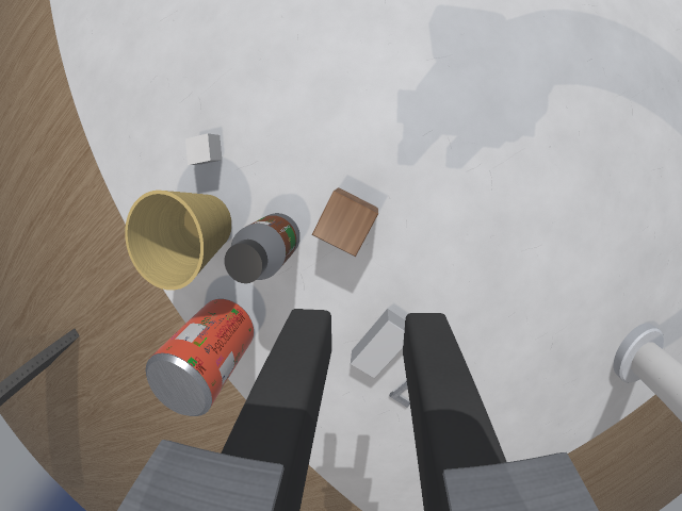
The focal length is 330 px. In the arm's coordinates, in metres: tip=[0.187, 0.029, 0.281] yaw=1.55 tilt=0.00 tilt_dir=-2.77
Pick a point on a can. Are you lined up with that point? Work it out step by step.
Can: pixel (200, 358)
Where the gripper would land: (371, 223)
Error right in the picture ≈ -0.134 m
Error up in the picture ≈ -0.093 m
Picture right, in the arm's axes = (cos(yaw), sin(yaw)) = (cos(1.55), sin(1.55)) = (0.021, 1.000)
Picture up, in the arm's axes = (-sin(yaw), cos(yaw)) = (-1.000, 0.021)
Move = error right × picture right + error up × picture up = -0.134 × (0.021, 1.000) + (-0.093) × (-1.000, 0.021) = (0.090, -0.136) m
New position = tip + move = (0.187, 0.029) + (0.090, -0.136) = (0.277, -0.107) m
Distance to move = √(0.090² + (-0.136)²) = 0.163 m
Lined up (within 0.02 m)? 0.163 ≥ 0.02, so no
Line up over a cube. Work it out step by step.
Cube: pixel (345, 221)
Where the gripper would land: (371, 223)
Error right in the picture ≈ -0.021 m
Error up in the picture ≈ 0.008 m
Picture right, in the arm's axes = (cos(yaw), sin(yaw)) = (cos(1.55), sin(1.55)) = (0.021, 1.000)
Picture up, in the arm's axes = (-sin(yaw), cos(yaw)) = (-1.000, 0.021)
Move = error right × picture right + error up × picture up = -0.021 × (0.021, 1.000) + 0.008 × (-1.000, 0.021) = (-0.008, -0.021) m
New position = tip + move = (0.187, 0.029) + (-0.008, -0.021) = (0.179, 0.008) m
Distance to move = √((-0.008)² + (-0.021)²) = 0.022 m
Lined up to begin with (within 0.02 m)? 0.022 ≥ 0.02, so no
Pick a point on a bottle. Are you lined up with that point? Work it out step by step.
Bottle: pixel (262, 248)
Where the gripper would land: (371, 223)
Error right in the picture ≈ -0.078 m
Error up in the picture ≈ -0.007 m
Picture right, in the arm's axes = (cos(yaw), sin(yaw)) = (cos(1.55), sin(1.55)) = (0.021, 1.000)
Picture up, in the arm's axes = (-sin(yaw), cos(yaw)) = (-1.000, 0.021)
Move = error right × picture right + error up × picture up = -0.078 × (0.021, 1.000) + (-0.007) × (-1.000, 0.021) = (0.005, -0.078) m
New position = tip + move = (0.187, 0.029) + (0.005, -0.078) = (0.192, -0.049) m
Distance to move = √(0.005² + (-0.078)²) = 0.078 m
Lined up (within 0.02 m)? 0.078 ≥ 0.02, so no
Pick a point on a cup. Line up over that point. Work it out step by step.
Cup: pixel (175, 235)
Where the gripper would land: (371, 223)
Error right in the picture ≈ -0.196 m
Error up in the picture ≈ -0.012 m
Picture right, in the arm's axes = (cos(yaw), sin(yaw)) = (cos(1.55), sin(1.55)) = (0.021, 1.000)
Picture up, in the arm's axes = (-sin(yaw), cos(yaw)) = (-1.000, 0.021)
Move = error right × picture right + error up × picture up = -0.196 × (0.021, 1.000) + (-0.012) × (-1.000, 0.021) = (0.008, -0.196) m
New position = tip + move = (0.187, 0.029) + (0.008, -0.196) = (0.195, -0.167) m
Distance to move = √(0.008² + (-0.196)²) = 0.196 m
Lined up to begin with (within 0.02 m)? 0.196 ≥ 0.02, so no
